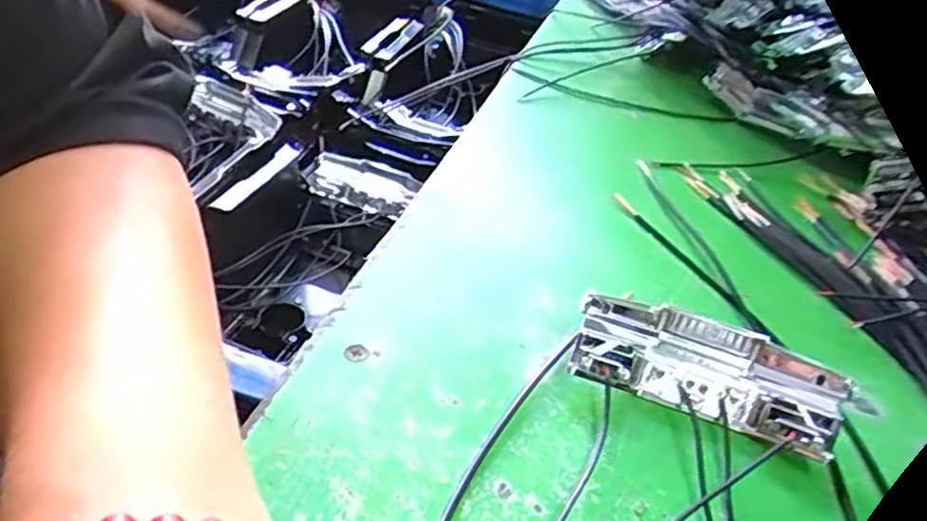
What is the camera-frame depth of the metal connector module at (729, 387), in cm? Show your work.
Edge pixels: (581, 323), (842, 416)
Real span across the view ≈ 10.6 cm
Span in pixels = √((842 - 581)² + (416 - 323)²) = 277 px
Focal length ≈ 710 px
Distance from the camera = focal length · real span / span in pixels = 710 · 10.6 / 277 = 27.2 cm
